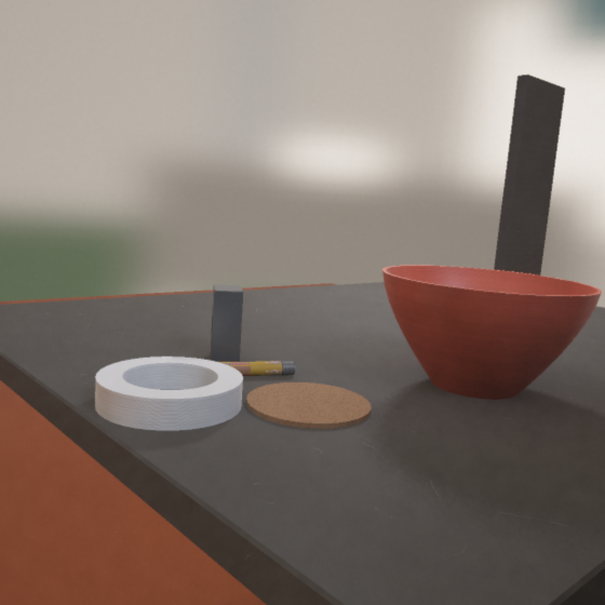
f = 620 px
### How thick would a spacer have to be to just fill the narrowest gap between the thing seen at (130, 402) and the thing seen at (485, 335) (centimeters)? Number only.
16.0

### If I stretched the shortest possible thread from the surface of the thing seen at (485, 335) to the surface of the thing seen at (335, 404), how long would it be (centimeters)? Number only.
7.6

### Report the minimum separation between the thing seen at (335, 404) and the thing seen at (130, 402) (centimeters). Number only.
0.5

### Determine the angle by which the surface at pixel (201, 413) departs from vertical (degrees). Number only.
0

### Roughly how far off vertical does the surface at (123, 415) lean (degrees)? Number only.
0

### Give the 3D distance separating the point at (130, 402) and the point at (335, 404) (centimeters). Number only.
16.8

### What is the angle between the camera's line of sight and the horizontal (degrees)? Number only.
10

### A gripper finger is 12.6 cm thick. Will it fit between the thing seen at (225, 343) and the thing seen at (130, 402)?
No.

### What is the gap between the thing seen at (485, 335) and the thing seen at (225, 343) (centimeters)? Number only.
13.9

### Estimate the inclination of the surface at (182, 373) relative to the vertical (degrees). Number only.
0

